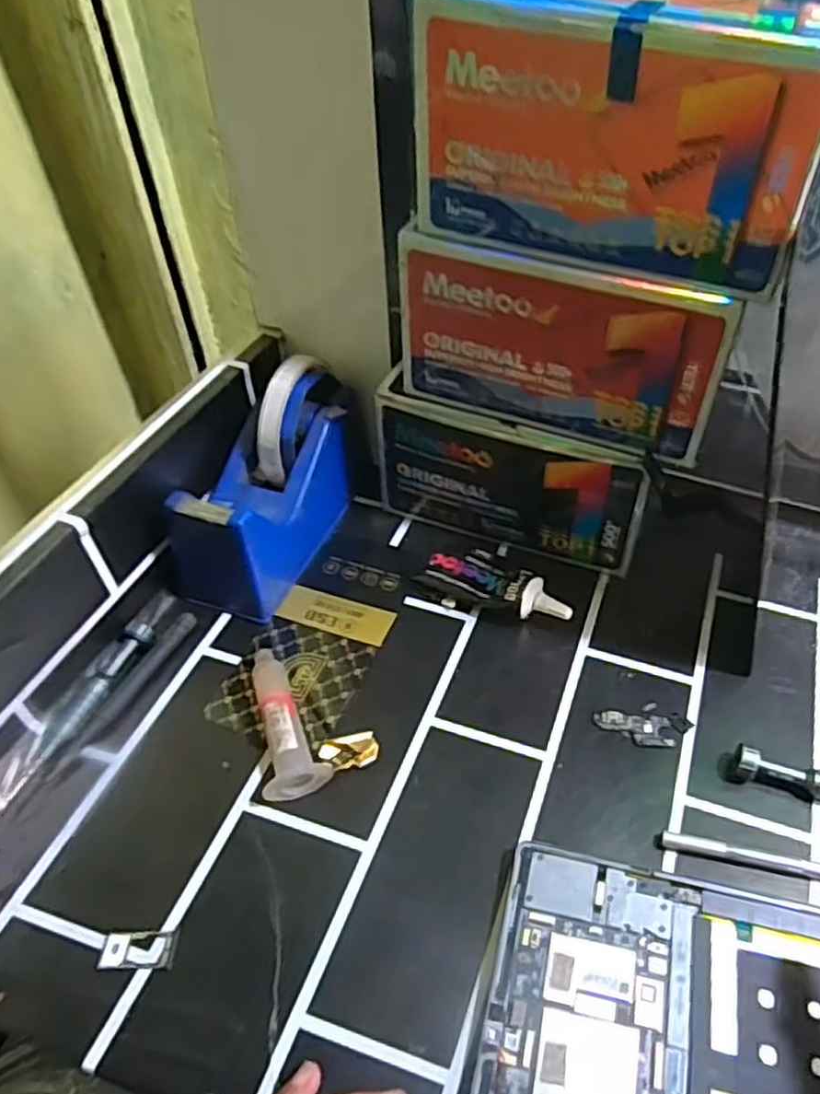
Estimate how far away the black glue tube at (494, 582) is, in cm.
45.6
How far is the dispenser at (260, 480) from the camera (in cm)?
45.3
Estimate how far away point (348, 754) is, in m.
0.376
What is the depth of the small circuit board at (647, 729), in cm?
40.6
